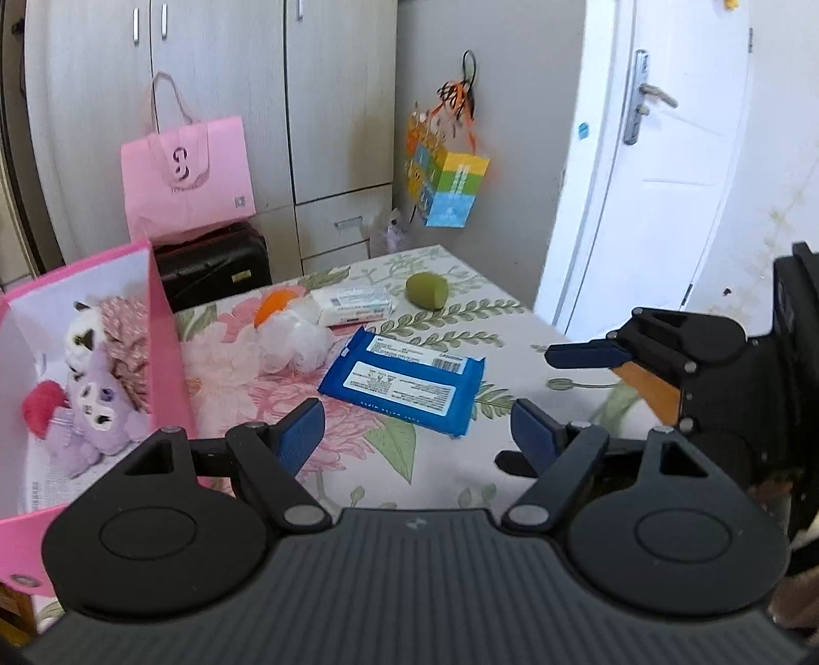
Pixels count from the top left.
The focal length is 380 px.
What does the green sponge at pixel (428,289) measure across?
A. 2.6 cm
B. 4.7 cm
B. 4.7 cm
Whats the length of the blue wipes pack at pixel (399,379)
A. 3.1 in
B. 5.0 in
B. 5.0 in
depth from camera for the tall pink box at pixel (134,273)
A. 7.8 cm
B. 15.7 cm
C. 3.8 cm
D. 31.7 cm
D. 31.7 cm
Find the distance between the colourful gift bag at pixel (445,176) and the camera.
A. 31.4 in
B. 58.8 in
A. 31.4 in
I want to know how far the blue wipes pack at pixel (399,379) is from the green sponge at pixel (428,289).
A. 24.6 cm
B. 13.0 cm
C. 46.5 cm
B. 13.0 cm
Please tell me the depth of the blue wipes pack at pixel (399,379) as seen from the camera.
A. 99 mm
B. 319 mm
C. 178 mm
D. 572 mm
B. 319 mm
